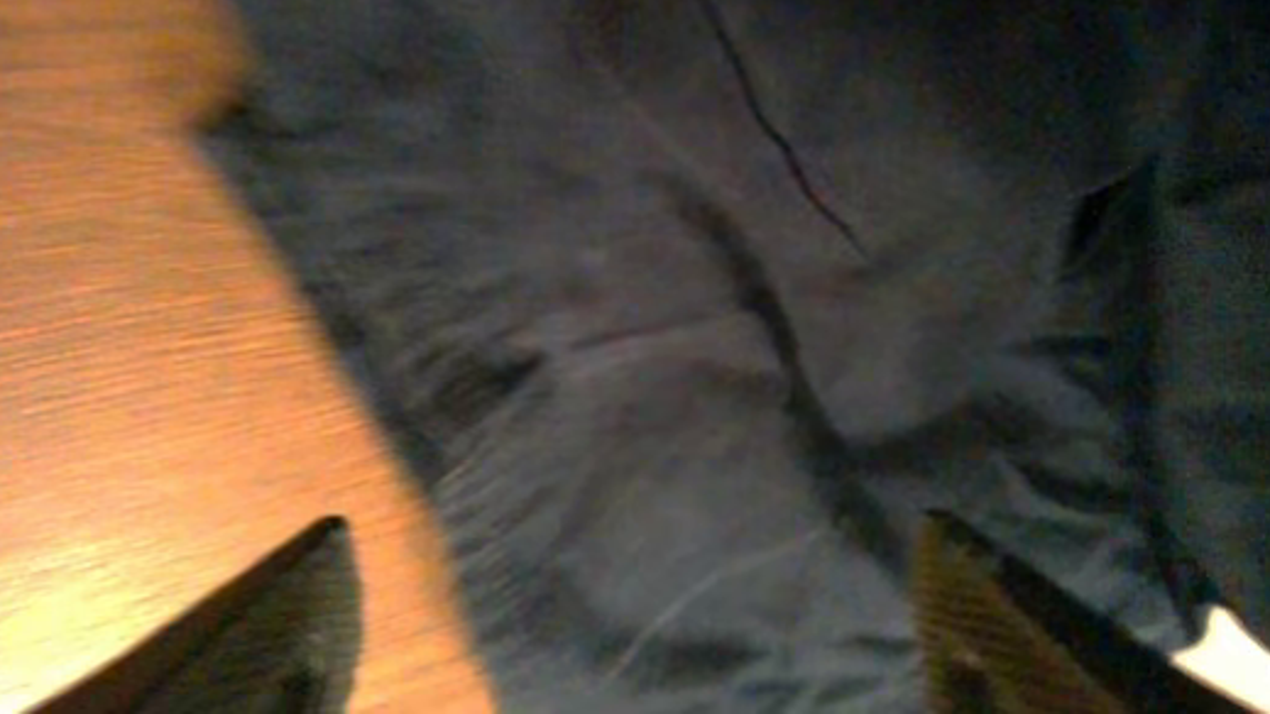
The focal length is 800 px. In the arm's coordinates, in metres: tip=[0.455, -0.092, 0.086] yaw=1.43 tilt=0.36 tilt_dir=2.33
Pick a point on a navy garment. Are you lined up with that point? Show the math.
Navy garment: pixel (776, 150)
Going straight down, the gripper lands at: (546, 352)
Offset right in the picture ≈ 0.055 m
Offset up in the picture ≈ 0.046 m
Picture right, in the arm's axes = (cos(yaw), sin(yaw)) = (cos(1.43), sin(1.43)) = (0.140, 0.990)
Picture up, in the arm's axes = (-sin(yaw), cos(yaw)) = (-0.990, 0.140)
Move = offset right * picture right + offset up * picture up = 0.055 * (0.140, 0.990) + 0.046 * (-0.990, 0.140) = (-0.038, 0.061) m
New position = tip + move = (0.455, -0.092) + (-0.038, 0.061) = (0.417, -0.031) m
Length of the move = sqrt((-0.038)^2 + 0.061^2) = 0.072 m
Lined up (within 0.02 m)? 0.072 >= 0.02, so no
